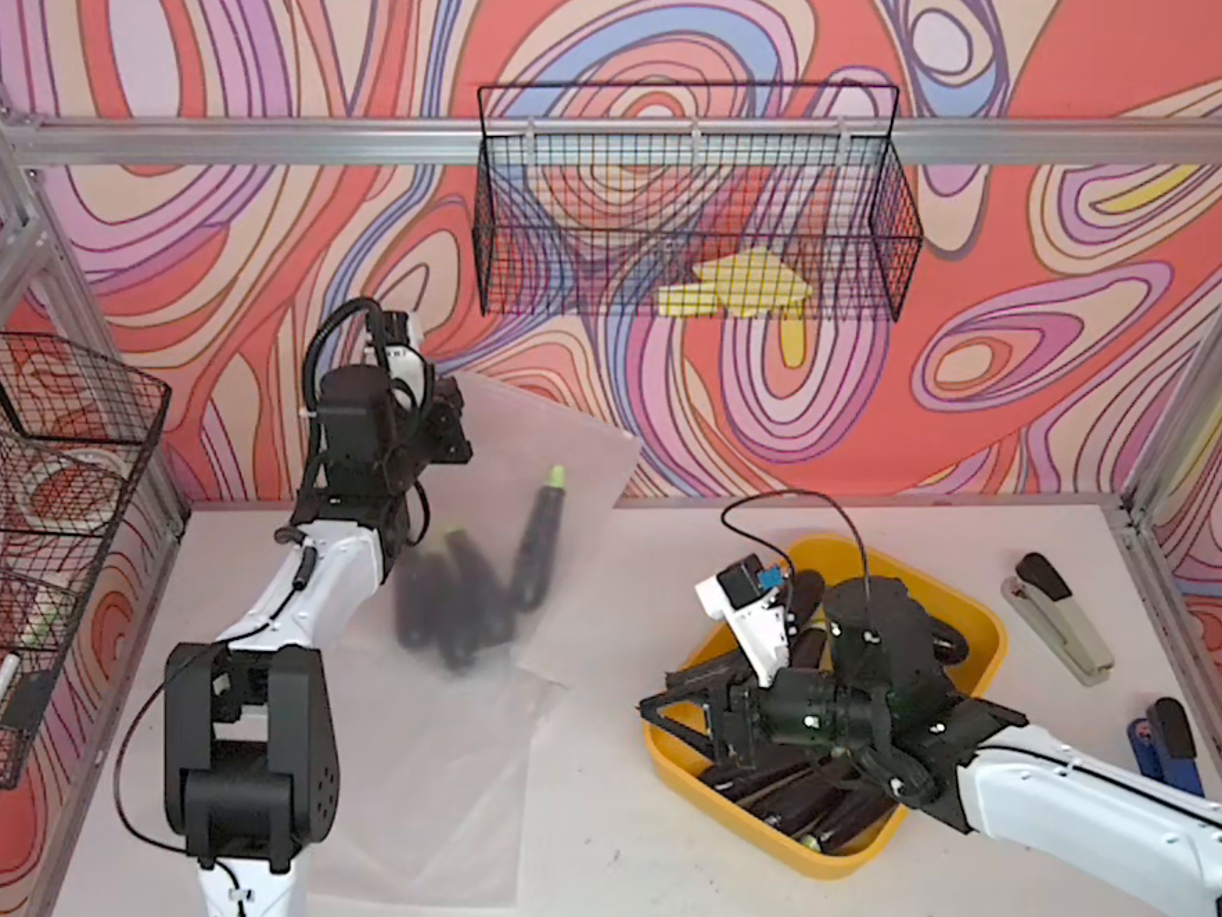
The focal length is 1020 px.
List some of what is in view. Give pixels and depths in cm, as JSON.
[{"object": "grey black stapler", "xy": [1034, 593], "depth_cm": 110.4}]
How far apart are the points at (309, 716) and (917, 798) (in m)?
0.382
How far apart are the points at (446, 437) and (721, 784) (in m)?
0.409
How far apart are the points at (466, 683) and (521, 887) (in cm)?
22.8
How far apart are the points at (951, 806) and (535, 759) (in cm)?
46.6
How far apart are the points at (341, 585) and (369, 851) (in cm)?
33.2
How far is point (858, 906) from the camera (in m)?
0.910
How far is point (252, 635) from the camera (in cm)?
64.5
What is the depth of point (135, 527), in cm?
119.3
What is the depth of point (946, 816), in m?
0.649
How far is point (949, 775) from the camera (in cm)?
62.9
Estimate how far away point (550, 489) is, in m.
1.097
